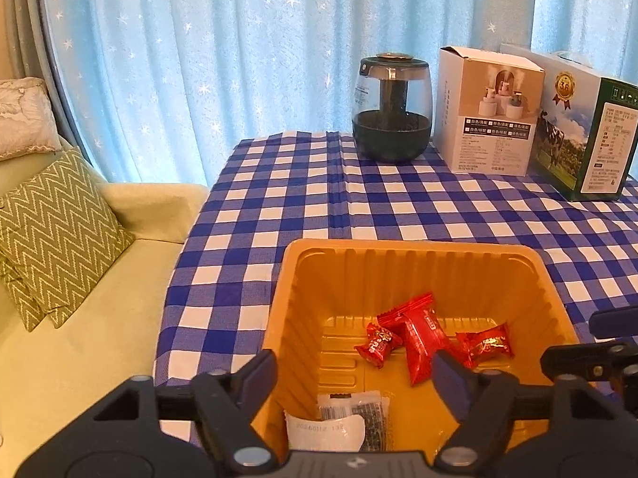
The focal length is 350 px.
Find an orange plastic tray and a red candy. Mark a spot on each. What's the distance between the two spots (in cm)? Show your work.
Orange plastic tray: at (335, 285), depth ~ 28.9 cm
Red candy: at (382, 341), depth ~ 26.3 cm
Gap in the image plane ~ 5.5 cm
Depth gap = 28.9 - 26.3 = 2.6 cm
Straight-line distance = sqrt(gap in the image plane**2 + depth gap**2) = sqrt(5.5**2 + 2.6**2) = 6.1 cm
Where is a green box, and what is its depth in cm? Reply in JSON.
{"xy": [590, 123], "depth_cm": 37.6}
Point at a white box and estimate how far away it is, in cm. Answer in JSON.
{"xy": [487, 93], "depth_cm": 42.8}
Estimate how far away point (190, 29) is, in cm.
63.4
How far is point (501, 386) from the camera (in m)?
0.087
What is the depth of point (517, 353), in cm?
26.0
